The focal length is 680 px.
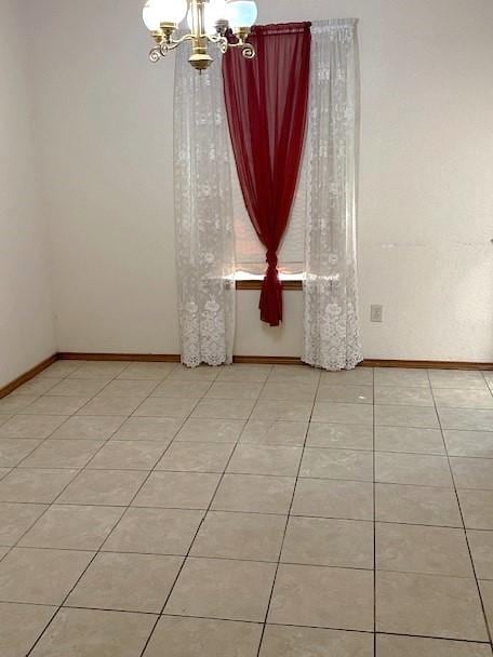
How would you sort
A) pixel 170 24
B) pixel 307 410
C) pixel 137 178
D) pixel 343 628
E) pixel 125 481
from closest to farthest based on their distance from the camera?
1. pixel 343 628
2. pixel 170 24
3. pixel 125 481
4. pixel 307 410
5. pixel 137 178

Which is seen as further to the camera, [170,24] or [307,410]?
[307,410]

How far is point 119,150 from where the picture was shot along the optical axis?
4.43 m

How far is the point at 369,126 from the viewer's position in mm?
4145

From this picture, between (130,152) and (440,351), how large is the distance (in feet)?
7.90

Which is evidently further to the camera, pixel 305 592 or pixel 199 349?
pixel 199 349

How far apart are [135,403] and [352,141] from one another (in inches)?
81.3

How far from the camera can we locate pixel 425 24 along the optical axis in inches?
156

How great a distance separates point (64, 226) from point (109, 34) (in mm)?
1275

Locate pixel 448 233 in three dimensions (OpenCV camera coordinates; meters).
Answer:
(1.26, -0.59, 4.24)

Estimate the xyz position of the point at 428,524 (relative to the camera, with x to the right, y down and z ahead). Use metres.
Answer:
(0.70, 0.75, 2.58)

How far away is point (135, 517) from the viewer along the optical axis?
2697mm

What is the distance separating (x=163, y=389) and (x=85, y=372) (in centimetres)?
70

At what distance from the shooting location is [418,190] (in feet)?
13.8

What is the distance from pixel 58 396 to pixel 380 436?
196cm

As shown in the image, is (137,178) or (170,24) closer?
(170,24)

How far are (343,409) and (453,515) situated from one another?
1.21 metres

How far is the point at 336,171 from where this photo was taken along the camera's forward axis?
4164 millimetres

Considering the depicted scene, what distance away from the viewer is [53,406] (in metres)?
3.95

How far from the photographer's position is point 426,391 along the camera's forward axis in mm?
4039

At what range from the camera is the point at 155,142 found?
437cm

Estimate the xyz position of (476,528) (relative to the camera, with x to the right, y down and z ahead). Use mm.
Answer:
(862, 752, 2537)

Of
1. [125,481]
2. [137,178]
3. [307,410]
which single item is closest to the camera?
[125,481]
